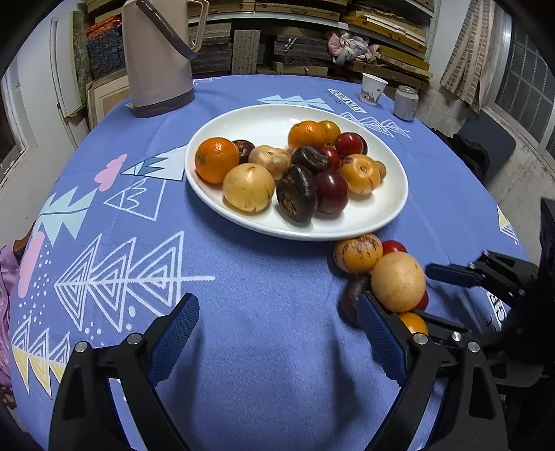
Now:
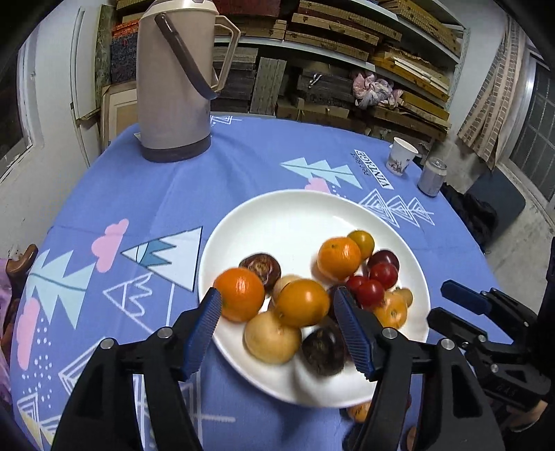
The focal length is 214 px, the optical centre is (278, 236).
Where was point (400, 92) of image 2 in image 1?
[376, 46]
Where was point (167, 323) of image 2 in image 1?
[158, 205]
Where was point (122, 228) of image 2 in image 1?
[121, 159]
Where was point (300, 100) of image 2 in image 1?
[278, 63]
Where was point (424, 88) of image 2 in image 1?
[400, 41]
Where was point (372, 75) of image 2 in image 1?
[346, 34]
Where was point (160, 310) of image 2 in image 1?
[152, 199]
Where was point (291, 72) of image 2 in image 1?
[267, 41]
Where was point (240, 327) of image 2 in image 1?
[220, 190]
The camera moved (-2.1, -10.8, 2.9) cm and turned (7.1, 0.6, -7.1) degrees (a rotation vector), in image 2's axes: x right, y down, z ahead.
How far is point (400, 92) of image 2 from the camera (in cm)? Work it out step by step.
Same point in image 1: (376, 46)
Lens distortion: too large to triangulate
Depth ≈ 102.9 cm
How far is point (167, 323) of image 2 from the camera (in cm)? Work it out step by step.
Same point in image 1: (158, 205)
Lens distortion: too large to triangulate
Depth ≈ 17.4 cm
